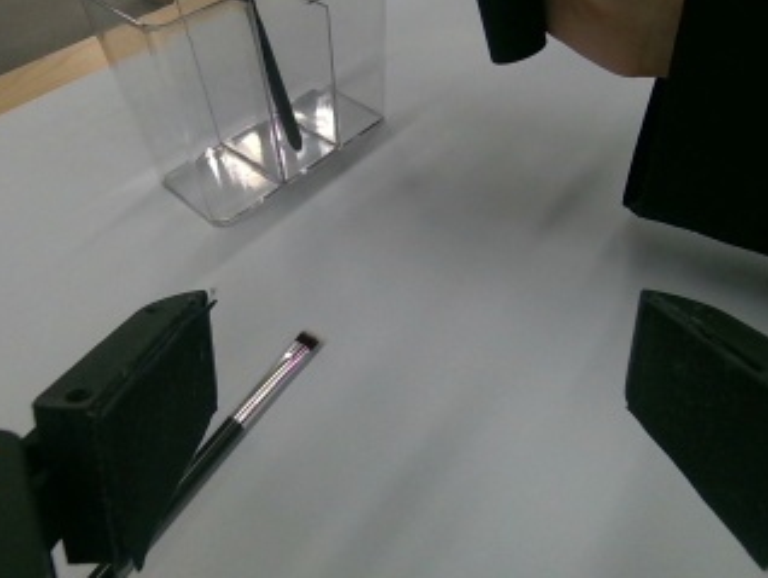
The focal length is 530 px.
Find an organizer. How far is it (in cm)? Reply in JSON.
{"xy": [252, 73], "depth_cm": 22.6}
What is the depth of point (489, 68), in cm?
35.4
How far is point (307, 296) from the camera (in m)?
0.24
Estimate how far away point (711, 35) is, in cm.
17.5
